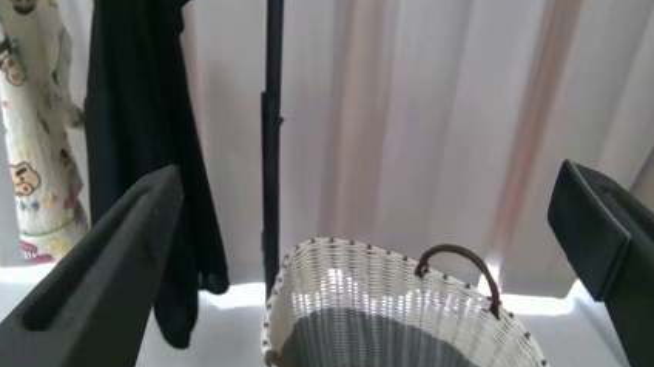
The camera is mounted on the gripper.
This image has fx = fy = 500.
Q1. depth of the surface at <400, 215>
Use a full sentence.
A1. Seen from the camera, the surface at <400, 215> lies at a depth of 1211 millimeters.

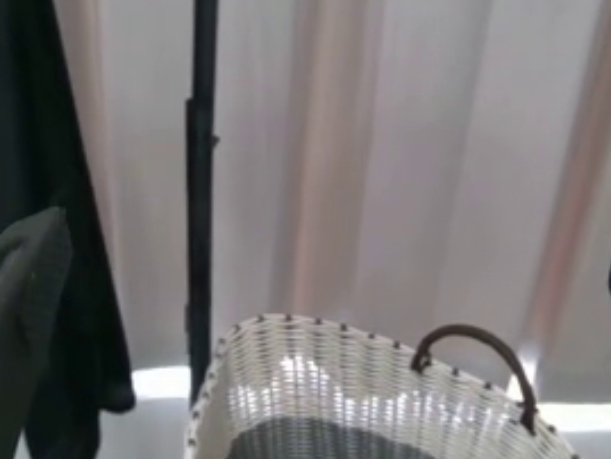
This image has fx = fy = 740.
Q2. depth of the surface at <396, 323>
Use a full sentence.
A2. Seen from the camera, the surface at <396, 323> lies at a depth of 1256 millimeters.

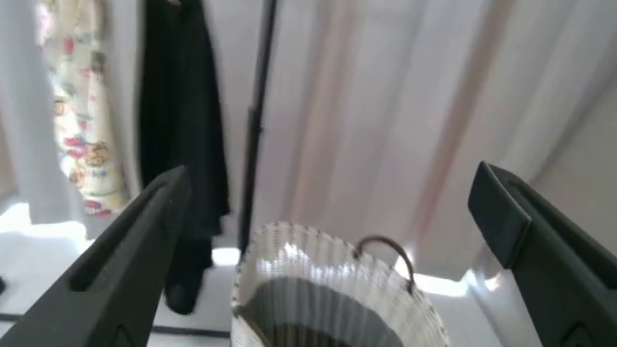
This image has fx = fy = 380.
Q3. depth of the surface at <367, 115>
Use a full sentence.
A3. Seen from the camera, the surface at <367, 115> lies at a depth of 1063 millimeters.

